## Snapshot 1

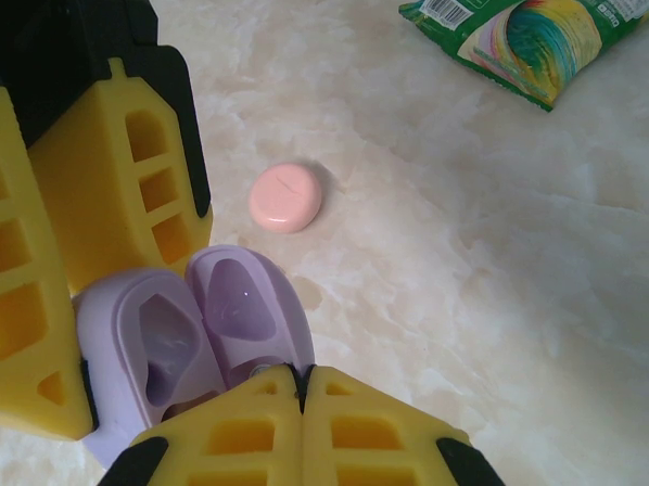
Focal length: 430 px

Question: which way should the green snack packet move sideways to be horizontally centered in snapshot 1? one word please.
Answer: Left

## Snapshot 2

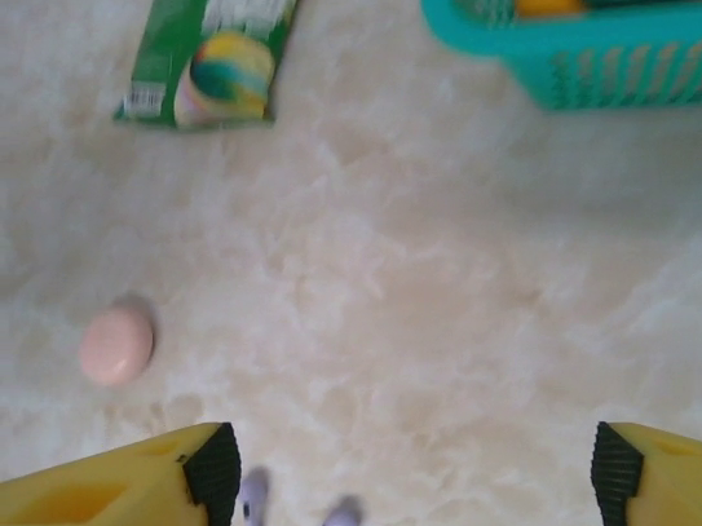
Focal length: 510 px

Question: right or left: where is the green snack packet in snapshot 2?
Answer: Left

